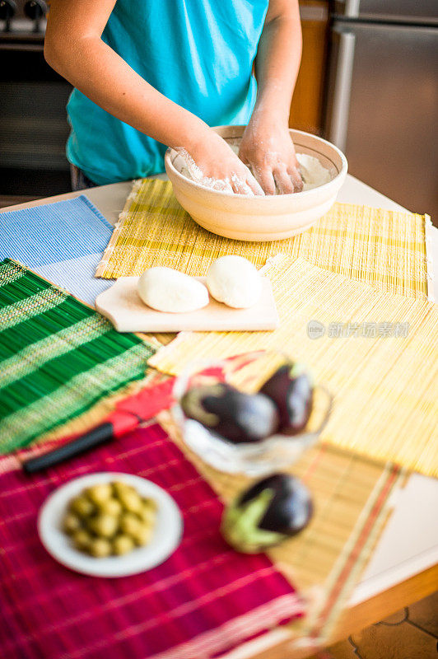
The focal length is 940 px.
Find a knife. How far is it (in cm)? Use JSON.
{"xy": [110, 425], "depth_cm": 103.1}
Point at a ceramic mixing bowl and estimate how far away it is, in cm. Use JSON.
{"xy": [258, 207], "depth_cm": 134.3}
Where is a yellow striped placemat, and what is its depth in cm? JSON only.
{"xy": [321, 244], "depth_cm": 146.8}
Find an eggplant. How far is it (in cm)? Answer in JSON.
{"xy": [231, 412], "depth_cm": 91.4}
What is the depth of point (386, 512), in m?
0.963
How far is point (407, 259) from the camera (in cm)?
144.5
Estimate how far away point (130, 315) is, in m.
1.220
